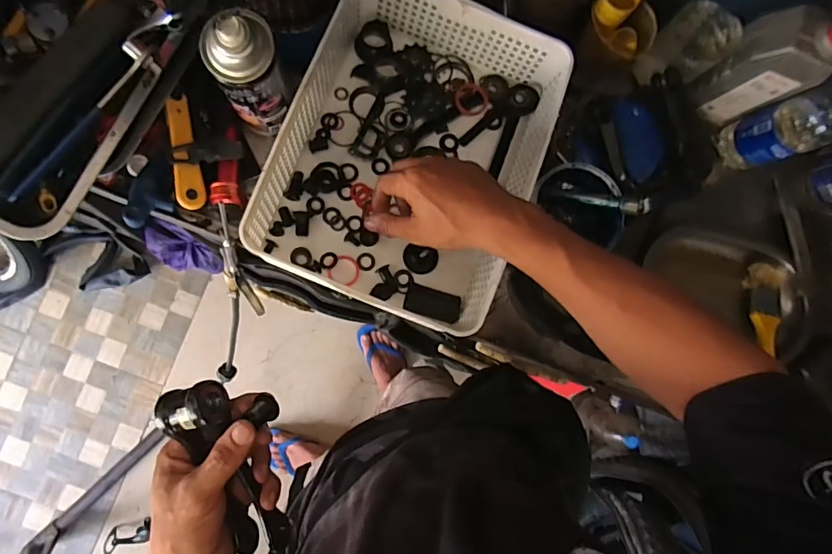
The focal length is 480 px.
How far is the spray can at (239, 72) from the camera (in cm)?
44.9
